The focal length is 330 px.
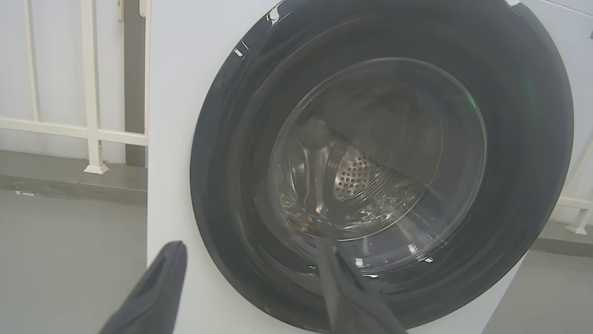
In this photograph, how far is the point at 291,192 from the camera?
481 mm

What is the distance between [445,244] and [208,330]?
0.39 m

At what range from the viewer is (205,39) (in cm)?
37.6

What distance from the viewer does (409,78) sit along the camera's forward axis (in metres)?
0.44

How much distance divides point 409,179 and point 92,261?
0.85 metres

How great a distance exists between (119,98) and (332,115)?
111.0 cm

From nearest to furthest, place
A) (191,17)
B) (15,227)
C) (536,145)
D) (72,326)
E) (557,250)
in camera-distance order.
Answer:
1. (191,17)
2. (536,145)
3. (72,326)
4. (15,227)
5. (557,250)

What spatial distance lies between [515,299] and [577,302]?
0.880ft

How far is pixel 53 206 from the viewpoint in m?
1.09

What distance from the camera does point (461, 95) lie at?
1.459 feet

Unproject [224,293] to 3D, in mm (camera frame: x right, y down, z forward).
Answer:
(-108, 192, 473)

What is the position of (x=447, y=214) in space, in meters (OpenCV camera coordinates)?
(0.230, 0.074, 0.523)

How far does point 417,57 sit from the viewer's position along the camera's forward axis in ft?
1.37

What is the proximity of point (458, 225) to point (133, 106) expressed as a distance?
120.6 cm

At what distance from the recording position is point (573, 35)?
1.495ft

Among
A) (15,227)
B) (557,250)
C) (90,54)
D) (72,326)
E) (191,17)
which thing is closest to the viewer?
(191,17)

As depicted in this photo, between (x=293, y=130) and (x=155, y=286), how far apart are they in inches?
14.79

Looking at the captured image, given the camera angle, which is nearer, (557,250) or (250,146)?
(250,146)

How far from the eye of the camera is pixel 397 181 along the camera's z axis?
520 mm

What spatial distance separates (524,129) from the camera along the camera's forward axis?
443 millimetres

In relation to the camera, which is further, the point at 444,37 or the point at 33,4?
the point at 33,4

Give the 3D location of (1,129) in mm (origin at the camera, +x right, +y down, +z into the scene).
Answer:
(-1207, -165, 1243)

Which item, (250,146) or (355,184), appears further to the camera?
(355,184)
